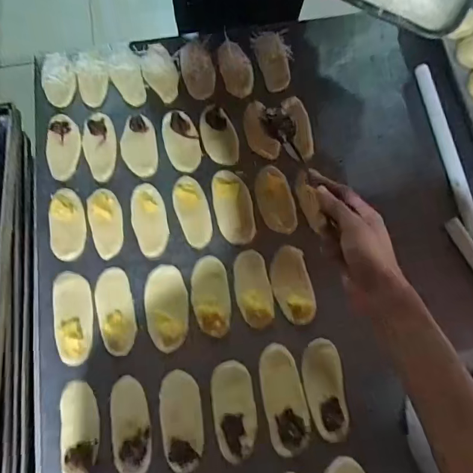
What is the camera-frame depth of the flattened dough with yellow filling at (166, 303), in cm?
56.5
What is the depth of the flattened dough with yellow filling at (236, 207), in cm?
60.8
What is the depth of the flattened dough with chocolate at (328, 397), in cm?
53.8
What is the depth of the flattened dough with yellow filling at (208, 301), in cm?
56.3
